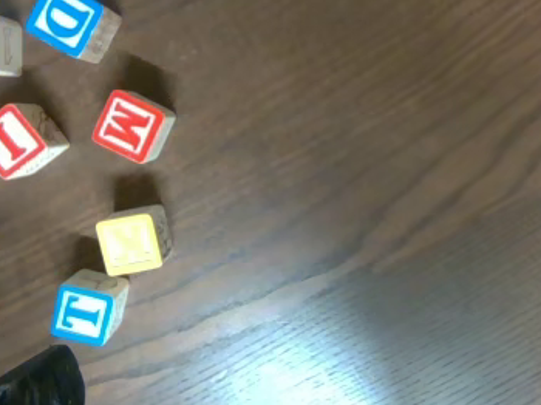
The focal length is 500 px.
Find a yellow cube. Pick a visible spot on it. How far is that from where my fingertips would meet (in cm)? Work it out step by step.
Where the fingertips would meet: pixel (320, 376), depth ≈ 9.5 cm
Yellow cube: pixel (132, 232), depth ≈ 27.0 cm
Forward = object depth − fingertip depth = 27.0 − 9.5 = 17.5 cm
Right of the fingertips ≈ -10.2 cm
Down from the fingertips ≈ -1.3 cm
Distance = √(forward² + right² + down²) = √(17.5² + (-10.2)² + (-1.3)²) = 20.3 cm
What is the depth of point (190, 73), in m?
0.290
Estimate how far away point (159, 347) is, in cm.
31.2
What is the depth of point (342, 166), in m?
0.304
